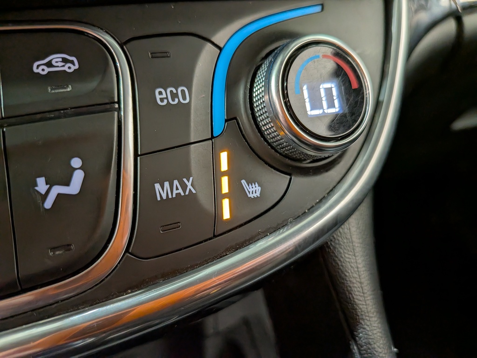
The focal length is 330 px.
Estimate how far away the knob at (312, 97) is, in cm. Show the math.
Edge pixels: (311, 35), (311, 161)
Physical span ≈ 4.3 cm
Span in pixels = 161 − 35 = 126 px
Depth = focal length × physical span / span in pixels = 330 × 4.3 / 126 = 11.3 cm
